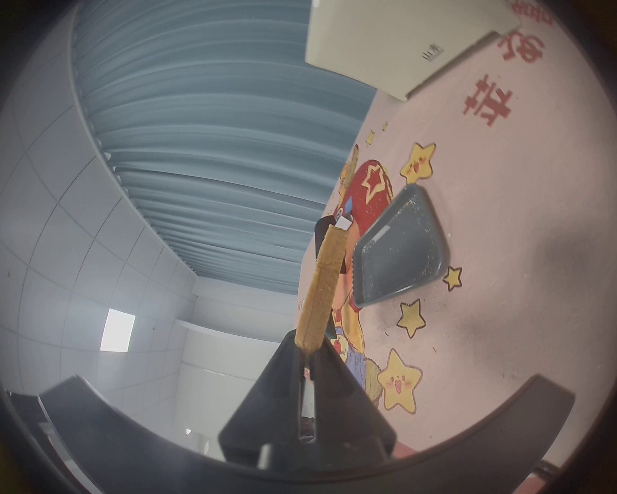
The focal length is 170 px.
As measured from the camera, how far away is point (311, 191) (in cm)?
118.0

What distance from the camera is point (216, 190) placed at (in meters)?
1.233

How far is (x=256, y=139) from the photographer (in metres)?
0.871

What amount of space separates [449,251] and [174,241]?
3010mm

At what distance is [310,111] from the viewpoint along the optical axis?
71.6cm

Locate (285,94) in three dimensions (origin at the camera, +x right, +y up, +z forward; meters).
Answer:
(-0.114, 0.757, 0.644)

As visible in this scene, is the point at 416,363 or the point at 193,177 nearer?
the point at 416,363

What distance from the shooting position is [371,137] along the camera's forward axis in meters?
0.306

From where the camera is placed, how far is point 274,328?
357.5 centimetres

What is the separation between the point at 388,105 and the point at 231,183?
119.9 cm

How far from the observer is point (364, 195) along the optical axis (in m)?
0.302

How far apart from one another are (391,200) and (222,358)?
4293 millimetres

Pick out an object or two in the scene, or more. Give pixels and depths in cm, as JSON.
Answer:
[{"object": "slice", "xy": [322, 288], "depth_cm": 8.4}, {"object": "tray", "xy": [399, 248], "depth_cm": 17.6}]

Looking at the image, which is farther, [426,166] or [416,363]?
[426,166]

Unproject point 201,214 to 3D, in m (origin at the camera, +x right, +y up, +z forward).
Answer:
(-1.117, 0.328, 1.553)

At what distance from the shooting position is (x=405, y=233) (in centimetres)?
17.0

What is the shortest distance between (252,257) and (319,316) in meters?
2.359

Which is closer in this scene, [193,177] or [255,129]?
[255,129]
